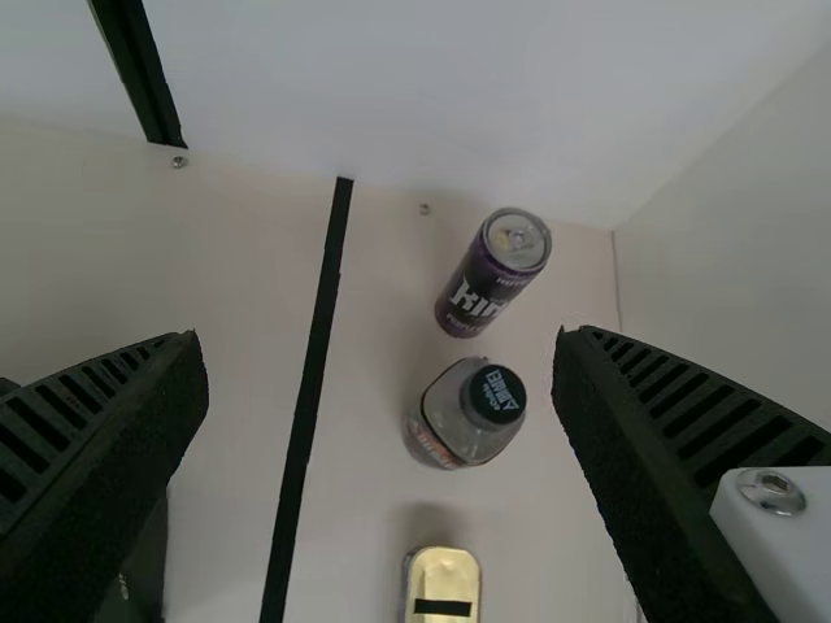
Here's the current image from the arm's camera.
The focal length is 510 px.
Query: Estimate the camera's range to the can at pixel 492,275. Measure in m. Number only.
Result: 0.383
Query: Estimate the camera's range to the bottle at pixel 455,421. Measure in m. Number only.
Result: 0.336
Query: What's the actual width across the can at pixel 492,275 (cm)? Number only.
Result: 5.2
